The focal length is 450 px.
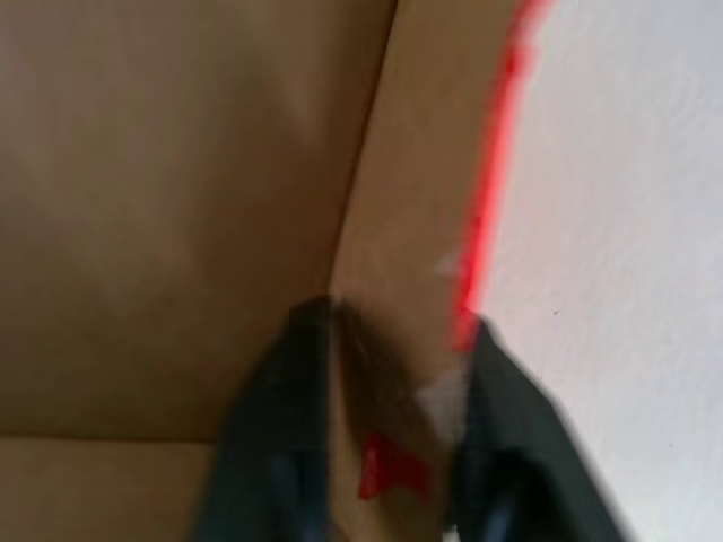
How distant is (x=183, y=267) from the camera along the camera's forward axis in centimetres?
9.2

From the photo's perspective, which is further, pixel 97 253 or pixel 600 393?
pixel 600 393

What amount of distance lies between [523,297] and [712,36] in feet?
0.27

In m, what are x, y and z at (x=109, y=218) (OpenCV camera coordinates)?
(-0.049, -0.011, 0.088)

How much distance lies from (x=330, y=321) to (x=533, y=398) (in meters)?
0.04

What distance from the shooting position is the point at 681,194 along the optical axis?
11.4 cm

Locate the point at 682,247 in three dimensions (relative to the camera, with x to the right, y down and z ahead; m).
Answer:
(0.087, -0.006, 0.116)

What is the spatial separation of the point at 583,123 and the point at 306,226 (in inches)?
3.04

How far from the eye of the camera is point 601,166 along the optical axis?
0.12 metres

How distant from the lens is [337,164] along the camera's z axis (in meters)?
0.10

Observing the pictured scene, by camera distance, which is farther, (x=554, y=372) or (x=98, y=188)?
(x=554, y=372)

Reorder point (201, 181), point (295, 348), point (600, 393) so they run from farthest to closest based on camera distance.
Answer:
point (600, 393)
point (201, 181)
point (295, 348)

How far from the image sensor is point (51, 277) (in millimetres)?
87

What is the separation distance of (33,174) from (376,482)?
0.09 metres

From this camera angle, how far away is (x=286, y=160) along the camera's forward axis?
0.310ft

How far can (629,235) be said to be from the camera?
0.379ft

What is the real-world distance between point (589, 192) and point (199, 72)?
98 mm

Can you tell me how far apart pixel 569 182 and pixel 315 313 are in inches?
3.18

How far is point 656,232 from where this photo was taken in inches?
4.54

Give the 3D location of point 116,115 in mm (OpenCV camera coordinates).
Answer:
(-46, -30, 86)

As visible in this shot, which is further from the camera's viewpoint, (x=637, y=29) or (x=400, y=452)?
(x=637, y=29)

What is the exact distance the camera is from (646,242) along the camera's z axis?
11.6 centimetres

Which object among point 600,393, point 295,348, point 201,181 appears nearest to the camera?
point 295,348
